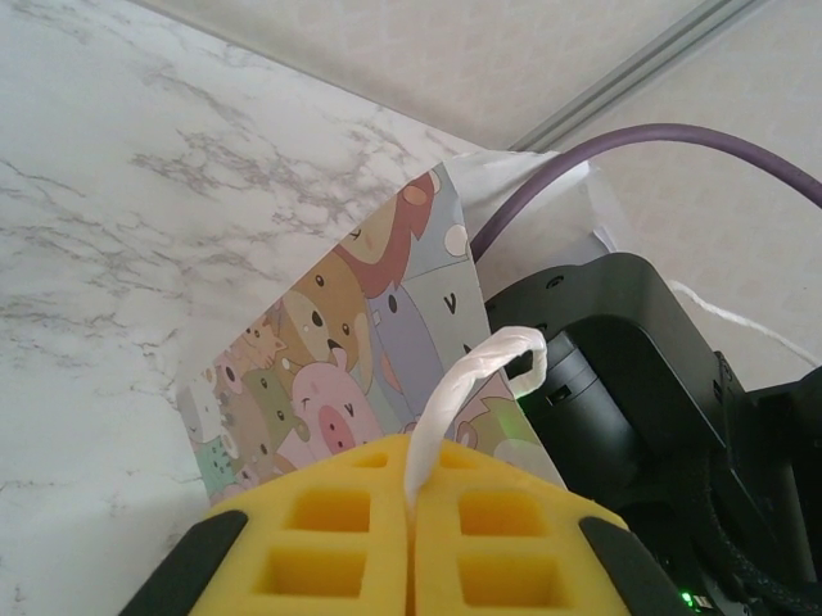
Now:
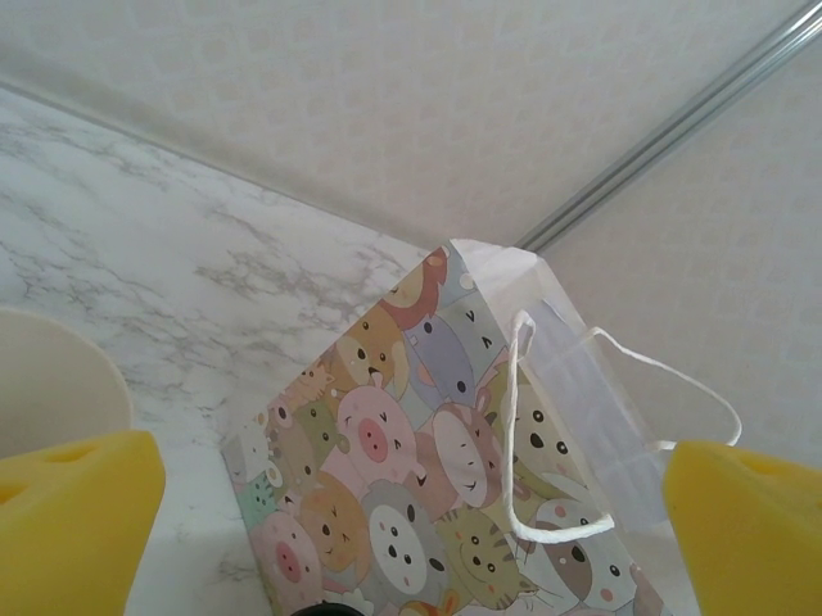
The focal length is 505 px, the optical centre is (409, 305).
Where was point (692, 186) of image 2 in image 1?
[779, 56]
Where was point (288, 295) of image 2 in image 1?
[259, 191]
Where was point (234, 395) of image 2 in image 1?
[186, 326]
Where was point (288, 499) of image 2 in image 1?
[245, 475]
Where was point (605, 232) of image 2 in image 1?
[654, 114]
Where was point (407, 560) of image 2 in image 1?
hidden
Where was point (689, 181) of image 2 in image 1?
[776, 48]
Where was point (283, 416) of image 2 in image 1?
[231, 378]
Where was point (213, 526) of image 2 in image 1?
[159, 493]
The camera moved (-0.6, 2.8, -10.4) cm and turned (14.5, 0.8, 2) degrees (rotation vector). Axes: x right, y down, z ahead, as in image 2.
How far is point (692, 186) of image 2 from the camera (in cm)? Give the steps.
Same point in image 1: (779, 56)
Lens distortion: small
With the camera's turn undone = (779, 56) rotated by (-14.5, -0.8, -2) degrees = (731, 190)
Shift in x = 731 − 692 = 39 px
Pixels from centre = 731 − 409 = 322 px
Depth = (focal length × move right − pixels from centre × move ahead) / shift = (505 × (-0.6) − 322 × (-10.4)) / 39 = (-303 − (-3348.8)) / 39 = 3045.8 / 39 = 78.1 cm
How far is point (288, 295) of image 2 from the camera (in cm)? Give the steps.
Same point in image 1: (259, 191)
Lens distortion: small
With the camera's turn undone = (259, 191) rotated by (-14.5, -0.8, -2) degrees = (253, 326)
Shift in x = 253 − 288 = -35 px
Pixels from centre = 253 − 409 = -156 px
Depth = (focal length × move right − pixels from centre × move ahead) / shift = (505 × (-0.6) − (-156) × (-10.4)) / (-35) = (-303 − 1622.4) / (-35) = -1925.4 / (-35) = 55.0 cm
